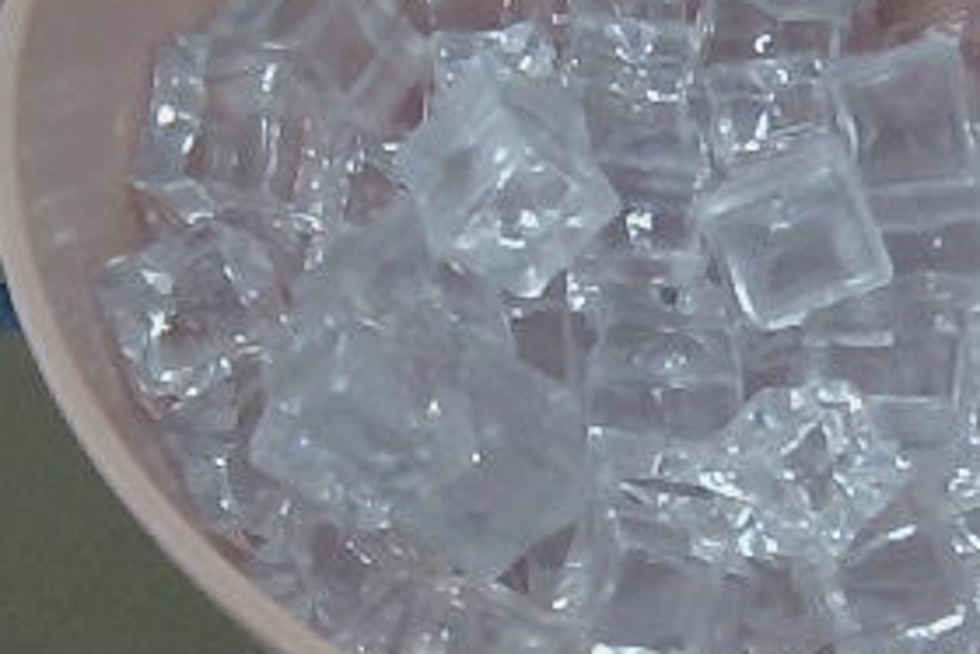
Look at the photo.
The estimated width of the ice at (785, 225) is 25 millimeters.
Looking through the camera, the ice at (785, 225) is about 243 millimeters away.
